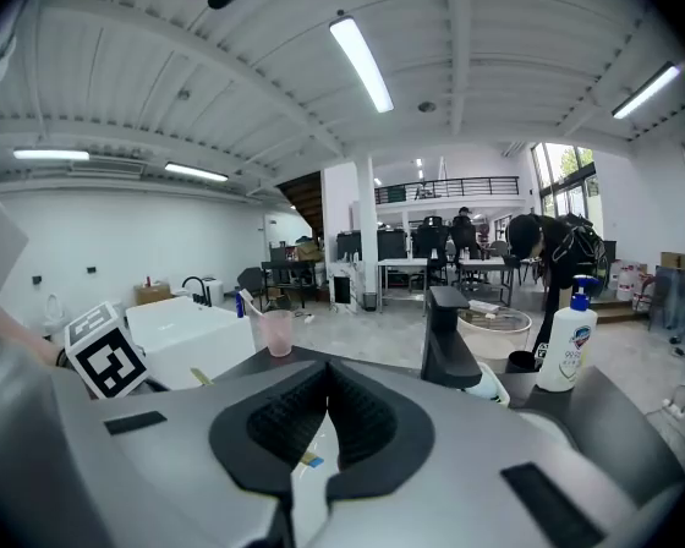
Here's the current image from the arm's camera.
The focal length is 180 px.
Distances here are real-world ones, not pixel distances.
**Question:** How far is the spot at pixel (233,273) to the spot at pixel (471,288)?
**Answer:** 5.451m

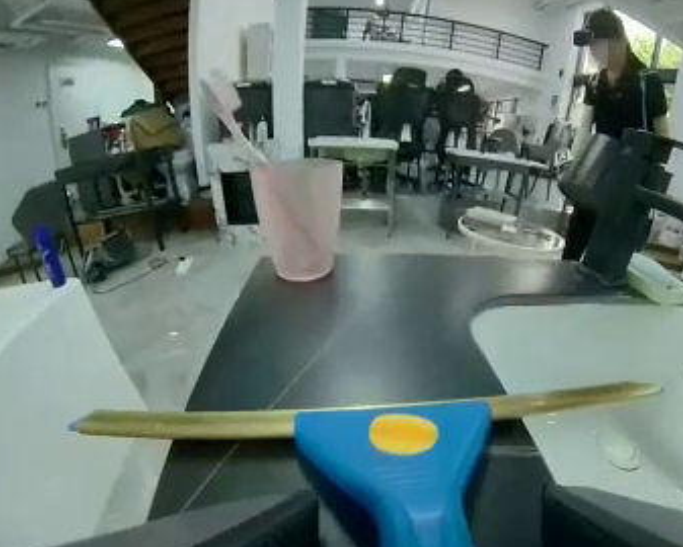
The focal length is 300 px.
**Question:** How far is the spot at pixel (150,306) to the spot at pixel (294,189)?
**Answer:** 2.118m

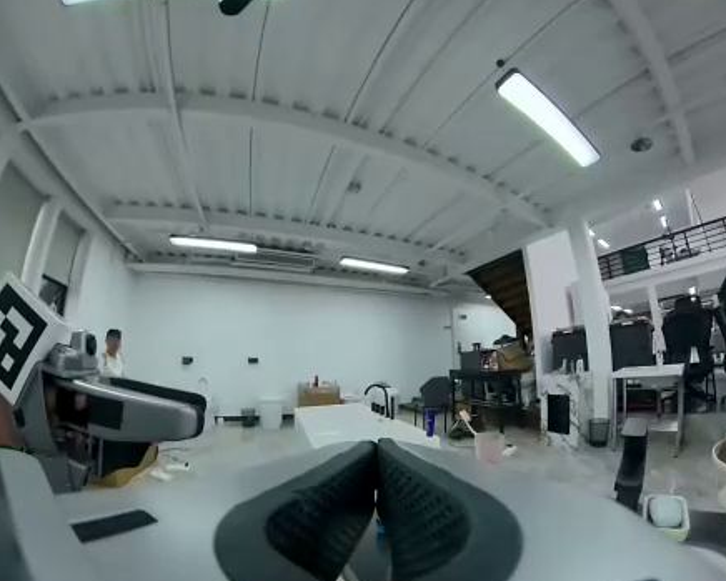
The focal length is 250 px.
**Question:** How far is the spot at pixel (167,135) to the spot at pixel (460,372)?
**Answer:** 4.935m

